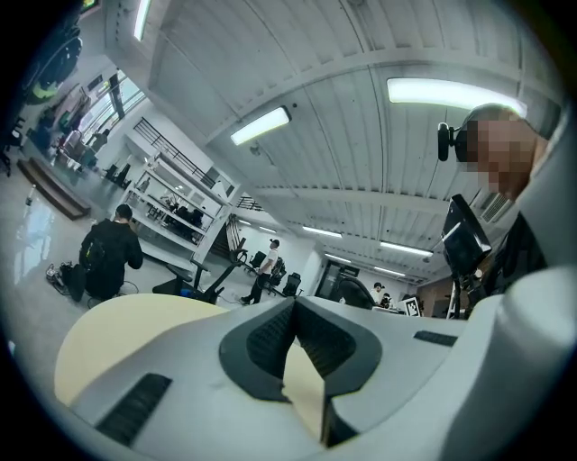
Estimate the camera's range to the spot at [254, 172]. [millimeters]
3215 mm
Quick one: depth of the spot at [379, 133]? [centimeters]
122.9 cm
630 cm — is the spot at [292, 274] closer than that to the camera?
Yes
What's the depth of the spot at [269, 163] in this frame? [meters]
2.666 m
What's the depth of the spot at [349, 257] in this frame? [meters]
4.751 m
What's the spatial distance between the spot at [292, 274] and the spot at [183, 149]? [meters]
8.476 m
